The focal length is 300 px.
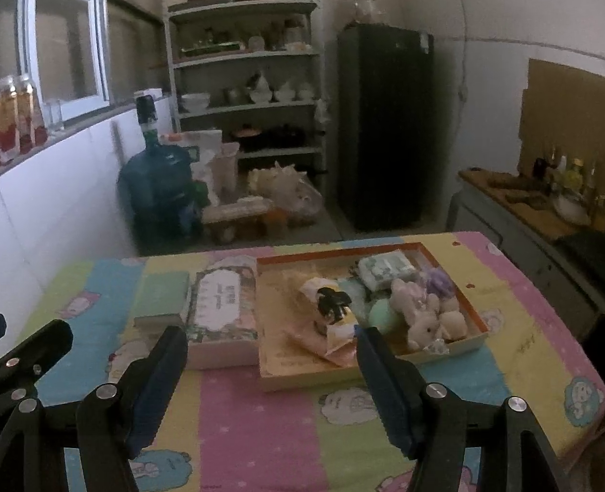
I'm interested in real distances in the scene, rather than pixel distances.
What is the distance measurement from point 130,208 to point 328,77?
1.719m

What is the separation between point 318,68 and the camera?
1720 mm

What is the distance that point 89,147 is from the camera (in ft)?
2.255

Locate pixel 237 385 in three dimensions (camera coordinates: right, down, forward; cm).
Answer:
(-7.3, 16.1, 31.1)

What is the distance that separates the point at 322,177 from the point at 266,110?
64.2 cm

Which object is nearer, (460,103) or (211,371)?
(211,371)

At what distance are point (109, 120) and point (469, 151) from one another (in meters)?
2.008

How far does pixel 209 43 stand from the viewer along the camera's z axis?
165.8 cm

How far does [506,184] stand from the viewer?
1.047 m

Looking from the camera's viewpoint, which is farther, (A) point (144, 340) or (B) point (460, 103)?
(B) point (460, 103)

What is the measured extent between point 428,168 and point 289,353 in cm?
207.0

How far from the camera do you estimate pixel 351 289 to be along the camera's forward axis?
0.405 meters

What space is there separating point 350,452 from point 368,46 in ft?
6.353

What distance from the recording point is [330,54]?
188.3cm

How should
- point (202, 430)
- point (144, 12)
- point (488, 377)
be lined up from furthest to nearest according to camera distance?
point (144, 12)
point (488, 377)
point (202, 430)

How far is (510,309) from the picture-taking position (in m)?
0.394

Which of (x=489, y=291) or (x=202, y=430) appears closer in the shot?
(x=202, y=430)

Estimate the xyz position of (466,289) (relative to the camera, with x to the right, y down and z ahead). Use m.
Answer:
(0.278, 0.071, 0.443)

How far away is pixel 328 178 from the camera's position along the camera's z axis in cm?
233.7

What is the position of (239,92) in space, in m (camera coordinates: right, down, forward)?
(-0.402, -1.041, 1.791)

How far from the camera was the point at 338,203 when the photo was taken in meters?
2.413

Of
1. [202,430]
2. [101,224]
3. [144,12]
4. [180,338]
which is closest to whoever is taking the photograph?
[180,338]

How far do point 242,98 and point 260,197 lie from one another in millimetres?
984
